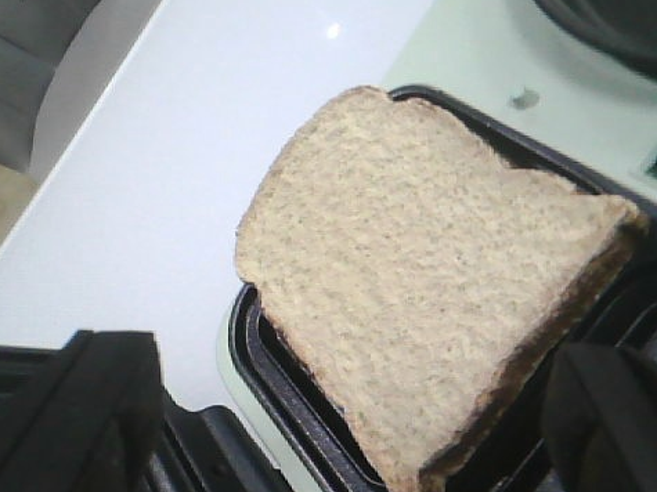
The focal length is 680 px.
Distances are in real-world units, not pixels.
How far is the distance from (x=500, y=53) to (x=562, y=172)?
0.055 meters

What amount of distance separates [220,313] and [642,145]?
0.807 feet

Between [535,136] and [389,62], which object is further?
[389,62]

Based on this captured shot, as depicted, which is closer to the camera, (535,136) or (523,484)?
(523,484)

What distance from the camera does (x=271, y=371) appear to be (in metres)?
0.267

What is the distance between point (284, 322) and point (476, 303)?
0.078 metres

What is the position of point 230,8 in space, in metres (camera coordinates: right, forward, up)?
(-0.068, 0.474, 0.166)

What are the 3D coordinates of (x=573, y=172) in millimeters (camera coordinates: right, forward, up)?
(77, 212, 23)

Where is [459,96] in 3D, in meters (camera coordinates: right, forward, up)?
(0.049, 0.250, 0.056)

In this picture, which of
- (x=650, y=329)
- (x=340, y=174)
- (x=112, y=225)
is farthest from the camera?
(x=112, y=225)

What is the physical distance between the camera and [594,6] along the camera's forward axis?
209mm

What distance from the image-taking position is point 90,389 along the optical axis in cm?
9.0

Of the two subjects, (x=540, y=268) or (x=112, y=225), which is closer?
(x=540, y=268)

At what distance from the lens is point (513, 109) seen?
23.2cm

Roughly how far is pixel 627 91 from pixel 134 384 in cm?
17.8

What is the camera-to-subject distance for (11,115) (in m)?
1.287

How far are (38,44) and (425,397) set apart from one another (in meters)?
1.351

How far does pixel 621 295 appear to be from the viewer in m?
0.192

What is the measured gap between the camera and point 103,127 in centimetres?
53.1

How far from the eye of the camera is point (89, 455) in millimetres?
78

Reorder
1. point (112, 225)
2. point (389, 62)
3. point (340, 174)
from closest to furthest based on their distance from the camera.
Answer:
point (340, 174), point (389, 62), point (112, 225)

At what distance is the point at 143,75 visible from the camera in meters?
0.520

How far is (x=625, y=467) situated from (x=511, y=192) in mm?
134
